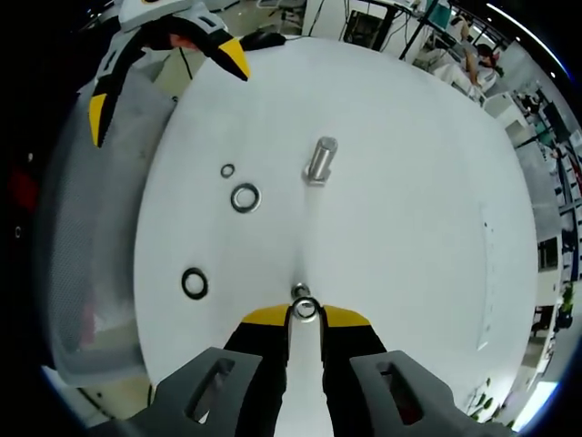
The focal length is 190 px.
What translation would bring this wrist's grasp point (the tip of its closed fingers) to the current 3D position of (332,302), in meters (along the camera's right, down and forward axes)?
(0.033, 0.025, 0.070)

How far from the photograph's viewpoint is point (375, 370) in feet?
0.165

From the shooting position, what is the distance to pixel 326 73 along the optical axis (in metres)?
0.282

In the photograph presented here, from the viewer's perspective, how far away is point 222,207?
0.208 m

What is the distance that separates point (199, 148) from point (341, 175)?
190mm

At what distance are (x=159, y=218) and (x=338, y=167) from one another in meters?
0.236

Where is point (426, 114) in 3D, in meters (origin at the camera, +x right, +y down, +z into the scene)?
(0.268, -0.227, 0.291)

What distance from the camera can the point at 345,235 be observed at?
214 mm

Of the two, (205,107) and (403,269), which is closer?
(403,269)

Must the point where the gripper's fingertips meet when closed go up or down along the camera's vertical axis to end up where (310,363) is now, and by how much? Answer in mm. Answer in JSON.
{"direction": "down", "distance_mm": 98}

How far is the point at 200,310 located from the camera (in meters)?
0.179

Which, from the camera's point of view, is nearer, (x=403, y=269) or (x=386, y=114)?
(x=403, y=269)

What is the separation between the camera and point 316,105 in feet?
0.842

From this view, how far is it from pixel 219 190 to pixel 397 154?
254mm

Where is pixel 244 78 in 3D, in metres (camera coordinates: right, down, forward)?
(-0.050, -0.133, 0.138)

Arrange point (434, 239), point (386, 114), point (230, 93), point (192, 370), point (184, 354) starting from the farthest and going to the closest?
point (386, 114)
point (230, 93)
point (434, 239)
point (184, 354)
point (192, 370)

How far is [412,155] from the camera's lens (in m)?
0.255

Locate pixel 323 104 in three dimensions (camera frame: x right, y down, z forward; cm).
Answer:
(3.9, -18.4, 25.8)

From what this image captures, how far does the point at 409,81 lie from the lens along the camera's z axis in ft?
1.045

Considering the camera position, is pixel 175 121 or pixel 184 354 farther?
pixel 175 121

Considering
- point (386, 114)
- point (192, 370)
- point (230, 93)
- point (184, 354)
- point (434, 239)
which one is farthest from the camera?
point (386, 114)

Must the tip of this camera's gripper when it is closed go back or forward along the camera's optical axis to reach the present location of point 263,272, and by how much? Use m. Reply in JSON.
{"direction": "forward", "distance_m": 0.071}

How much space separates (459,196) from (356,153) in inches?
8.44

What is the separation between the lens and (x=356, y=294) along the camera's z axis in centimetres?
20.0

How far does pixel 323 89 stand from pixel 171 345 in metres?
0.436

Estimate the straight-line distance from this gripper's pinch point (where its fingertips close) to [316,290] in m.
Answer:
0.074

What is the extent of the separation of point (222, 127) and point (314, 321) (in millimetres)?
272
